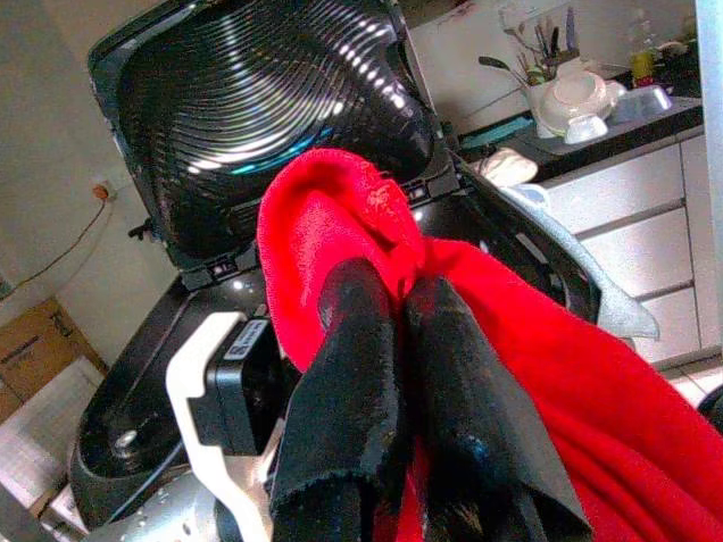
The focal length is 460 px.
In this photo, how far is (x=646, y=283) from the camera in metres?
0.955

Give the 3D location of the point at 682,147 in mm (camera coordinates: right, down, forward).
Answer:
(573, -221, 819)

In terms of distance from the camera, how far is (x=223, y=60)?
2.213ft

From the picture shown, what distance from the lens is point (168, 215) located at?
0.750 m

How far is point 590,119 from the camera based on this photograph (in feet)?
2.957

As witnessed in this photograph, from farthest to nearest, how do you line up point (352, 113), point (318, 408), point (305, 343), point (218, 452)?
1. point (352, 113)
2. point (218, 452)
3. point (305, 343)
4. point (318, 408)

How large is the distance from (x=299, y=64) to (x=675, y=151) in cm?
67.4

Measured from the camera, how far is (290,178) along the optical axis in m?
0.111

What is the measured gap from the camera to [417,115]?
0.671m

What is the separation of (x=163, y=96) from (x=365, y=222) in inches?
28.56

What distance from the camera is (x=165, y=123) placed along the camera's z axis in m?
0.712

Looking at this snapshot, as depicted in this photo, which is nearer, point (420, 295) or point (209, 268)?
point (420, 295)

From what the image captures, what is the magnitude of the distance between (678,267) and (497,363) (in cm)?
105.4

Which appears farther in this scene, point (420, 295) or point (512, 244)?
point (512, 244)

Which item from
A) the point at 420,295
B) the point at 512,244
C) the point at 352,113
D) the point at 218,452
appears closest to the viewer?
the point at 420,295

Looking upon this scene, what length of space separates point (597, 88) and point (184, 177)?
2.649 ft

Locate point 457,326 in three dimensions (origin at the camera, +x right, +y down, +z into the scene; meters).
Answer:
(0.015, 0.009, 0.073)

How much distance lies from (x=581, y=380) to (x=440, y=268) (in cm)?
3.7

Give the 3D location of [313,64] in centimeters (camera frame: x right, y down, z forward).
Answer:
(-7.0, -29.8, 65.8)

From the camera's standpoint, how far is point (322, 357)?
6.7cm

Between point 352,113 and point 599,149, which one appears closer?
point 352,113

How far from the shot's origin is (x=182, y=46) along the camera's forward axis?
0.685 m

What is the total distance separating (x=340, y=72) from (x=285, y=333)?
621 mm
